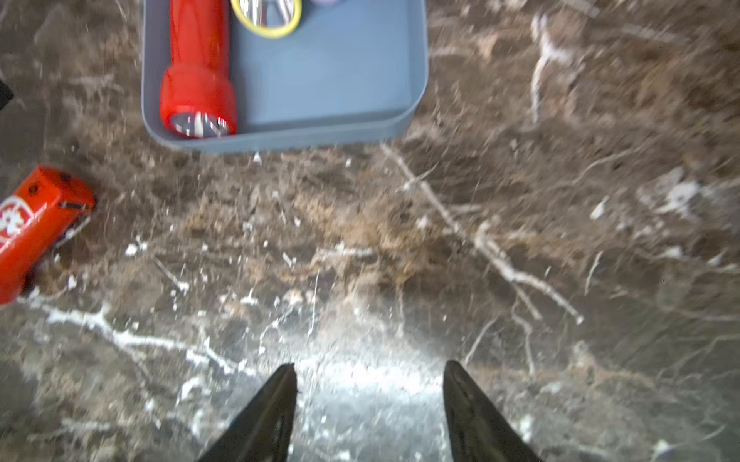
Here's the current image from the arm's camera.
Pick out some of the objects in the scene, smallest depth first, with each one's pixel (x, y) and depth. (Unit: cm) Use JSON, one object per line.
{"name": "red plastic object", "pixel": [197, 81], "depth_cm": 16.6}
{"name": "blue plastic bin", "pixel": [351, 71], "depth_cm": 19.5}

